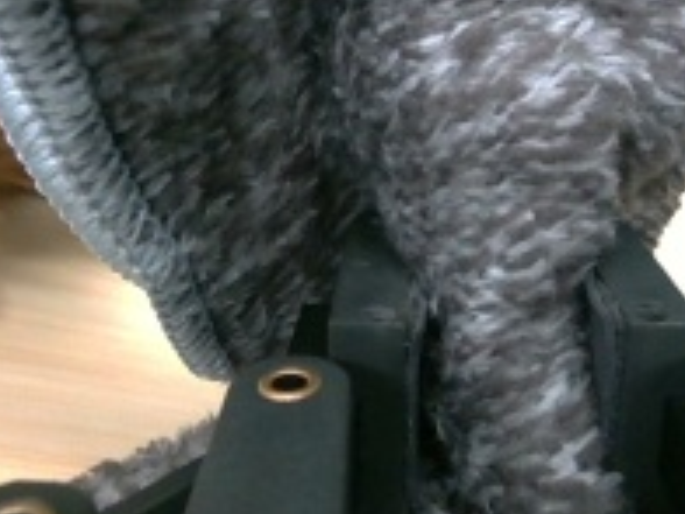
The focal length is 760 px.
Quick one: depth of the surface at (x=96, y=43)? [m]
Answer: About 0.069 m.
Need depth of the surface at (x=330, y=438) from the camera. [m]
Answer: About 0.064 m.
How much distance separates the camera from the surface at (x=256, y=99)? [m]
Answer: About 0.081 m.
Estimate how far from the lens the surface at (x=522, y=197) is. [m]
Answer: About 0.075 m.
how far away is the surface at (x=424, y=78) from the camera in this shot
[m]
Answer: About 0.075 m.
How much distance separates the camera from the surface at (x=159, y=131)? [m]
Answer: About 0.076 m.
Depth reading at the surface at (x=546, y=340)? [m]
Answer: About 0.078 m.
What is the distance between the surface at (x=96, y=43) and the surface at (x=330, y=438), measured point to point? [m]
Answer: About 0.040 m.
